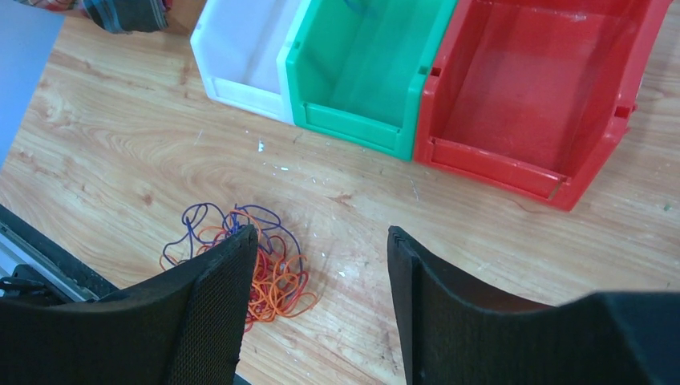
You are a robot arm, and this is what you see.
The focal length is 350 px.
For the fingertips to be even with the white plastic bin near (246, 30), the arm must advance 31 cm.
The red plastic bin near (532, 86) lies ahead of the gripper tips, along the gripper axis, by 18 cm.
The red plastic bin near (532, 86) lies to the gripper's right.
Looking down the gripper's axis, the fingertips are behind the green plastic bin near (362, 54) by 26 cm.
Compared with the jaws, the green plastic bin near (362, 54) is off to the right.
